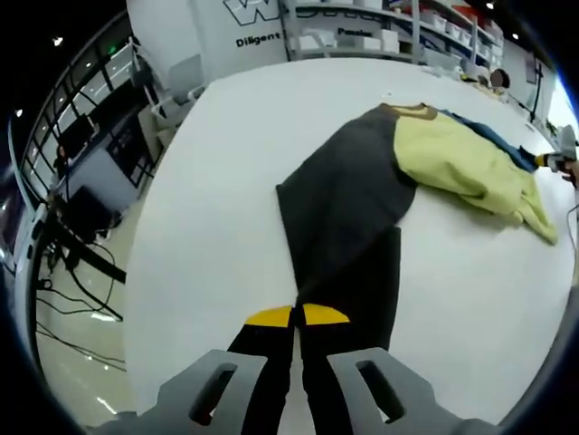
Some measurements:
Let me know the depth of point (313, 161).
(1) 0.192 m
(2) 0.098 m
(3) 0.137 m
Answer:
1
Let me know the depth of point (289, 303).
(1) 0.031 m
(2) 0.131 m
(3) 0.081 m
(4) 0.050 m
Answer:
2
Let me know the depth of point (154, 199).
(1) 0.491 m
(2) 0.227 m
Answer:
2
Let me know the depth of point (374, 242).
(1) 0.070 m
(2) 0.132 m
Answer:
2
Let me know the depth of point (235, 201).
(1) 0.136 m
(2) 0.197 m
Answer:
2
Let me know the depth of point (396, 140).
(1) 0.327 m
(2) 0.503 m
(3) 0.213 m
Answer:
3
